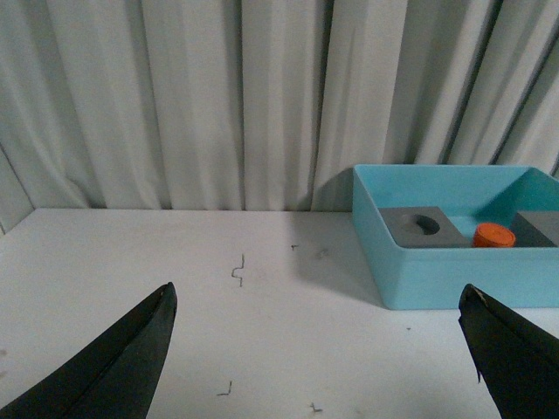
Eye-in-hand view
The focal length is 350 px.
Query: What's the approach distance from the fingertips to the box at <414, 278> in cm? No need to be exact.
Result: 24 cm.
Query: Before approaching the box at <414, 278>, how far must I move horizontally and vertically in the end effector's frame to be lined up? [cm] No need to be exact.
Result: Right: 15 cm, then down: 20 cm.
